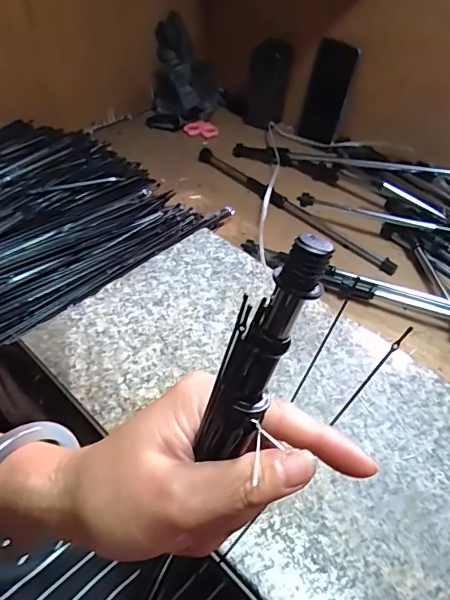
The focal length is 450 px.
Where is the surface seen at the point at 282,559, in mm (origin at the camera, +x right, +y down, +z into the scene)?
(41, 184, 319)

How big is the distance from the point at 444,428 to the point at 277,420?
0.920 feet

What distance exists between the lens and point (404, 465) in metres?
0.371

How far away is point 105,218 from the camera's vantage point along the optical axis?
57.6 centimetres

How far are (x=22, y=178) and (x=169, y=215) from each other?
0.619 feet

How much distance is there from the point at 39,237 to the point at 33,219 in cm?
2.6

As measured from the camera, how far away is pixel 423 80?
635 mm

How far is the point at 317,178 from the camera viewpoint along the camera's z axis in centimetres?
70.7

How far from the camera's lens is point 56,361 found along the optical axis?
0.427 meters

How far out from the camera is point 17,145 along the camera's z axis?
0.617 m

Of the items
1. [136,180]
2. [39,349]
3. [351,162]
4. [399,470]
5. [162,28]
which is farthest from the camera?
[162,28]

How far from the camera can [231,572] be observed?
0.316 meters

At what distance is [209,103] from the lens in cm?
86.0

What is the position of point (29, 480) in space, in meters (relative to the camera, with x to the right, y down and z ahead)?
(-0.084, 0.078, 0.194)

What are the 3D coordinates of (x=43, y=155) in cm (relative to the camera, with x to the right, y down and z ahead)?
(-24.4, -19.4, 60.4)

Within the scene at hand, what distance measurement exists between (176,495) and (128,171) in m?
0.548

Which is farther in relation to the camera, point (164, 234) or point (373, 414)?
point (164, 234)

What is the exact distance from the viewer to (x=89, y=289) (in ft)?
1.638

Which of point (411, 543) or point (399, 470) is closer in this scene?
point (411, 543)

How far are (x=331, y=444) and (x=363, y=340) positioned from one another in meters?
0.299

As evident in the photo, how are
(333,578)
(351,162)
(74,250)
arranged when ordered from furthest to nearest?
(351,162)
(74,250)
(333,578)

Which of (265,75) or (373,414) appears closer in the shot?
(373,414)

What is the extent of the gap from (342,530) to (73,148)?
1.816ft
